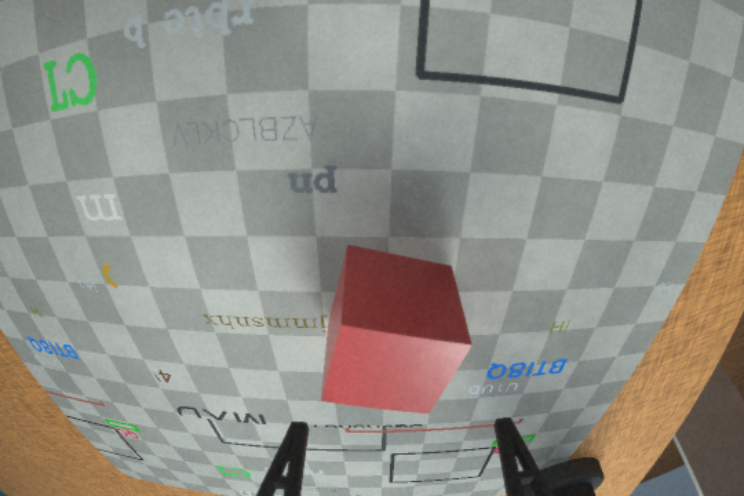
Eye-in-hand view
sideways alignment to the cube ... left: 0.2 centimetres
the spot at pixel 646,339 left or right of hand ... right
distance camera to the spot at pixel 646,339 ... 21.1 centimetres
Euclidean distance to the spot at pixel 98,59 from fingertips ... 16.7 centimetres
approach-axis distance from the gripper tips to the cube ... 2.2 centimetres
